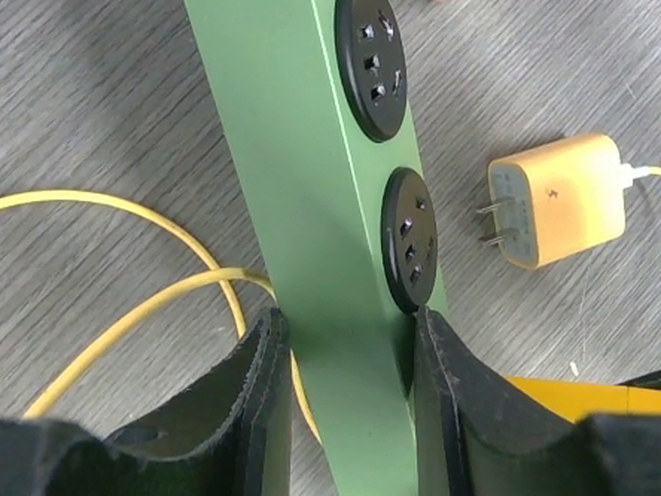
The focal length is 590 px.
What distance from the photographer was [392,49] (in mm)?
135

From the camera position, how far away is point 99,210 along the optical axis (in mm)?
184

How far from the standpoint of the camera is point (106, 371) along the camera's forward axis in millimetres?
195

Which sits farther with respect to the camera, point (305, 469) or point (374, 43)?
point (305, 469)

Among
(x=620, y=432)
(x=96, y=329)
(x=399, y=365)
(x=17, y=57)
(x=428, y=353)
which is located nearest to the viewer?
(x=620, y=432)

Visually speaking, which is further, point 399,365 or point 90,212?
point 90,212

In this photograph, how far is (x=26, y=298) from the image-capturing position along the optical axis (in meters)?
0.182

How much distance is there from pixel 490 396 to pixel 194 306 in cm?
13.3

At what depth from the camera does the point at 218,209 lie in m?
0.196

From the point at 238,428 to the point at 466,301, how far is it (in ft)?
0.566

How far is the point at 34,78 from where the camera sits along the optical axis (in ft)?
0.562

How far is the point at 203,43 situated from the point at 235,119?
0.053ft

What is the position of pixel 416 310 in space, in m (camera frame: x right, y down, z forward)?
(0.021, 0.015, 0.140)

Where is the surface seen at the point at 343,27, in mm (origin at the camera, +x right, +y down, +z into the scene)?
(3, -44, 116)

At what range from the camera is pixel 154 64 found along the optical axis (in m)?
0.180

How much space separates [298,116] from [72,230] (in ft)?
0.322

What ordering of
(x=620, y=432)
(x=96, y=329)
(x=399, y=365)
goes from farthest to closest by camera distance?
1. (x=96, y=329)
2. (x=399, y=365)
3. (x=620, y=432)

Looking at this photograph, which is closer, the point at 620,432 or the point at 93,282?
the point at 620,432

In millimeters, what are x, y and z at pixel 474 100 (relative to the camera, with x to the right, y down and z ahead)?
(54, -56, 218)

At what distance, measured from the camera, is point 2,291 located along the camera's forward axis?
180mm

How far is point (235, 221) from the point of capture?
19.8 centimetres

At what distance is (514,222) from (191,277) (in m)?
0.120

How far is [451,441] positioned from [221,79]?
0.085 metres
